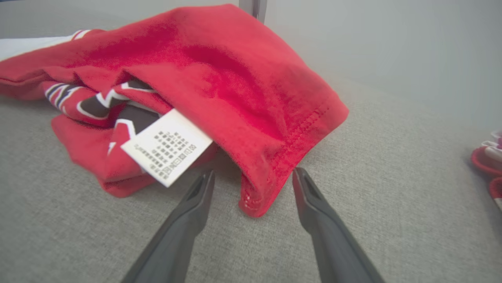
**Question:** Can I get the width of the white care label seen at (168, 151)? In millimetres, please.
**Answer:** ~30 millimetres

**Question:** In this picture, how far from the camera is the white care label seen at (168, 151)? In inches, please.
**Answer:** ~3.4 inches

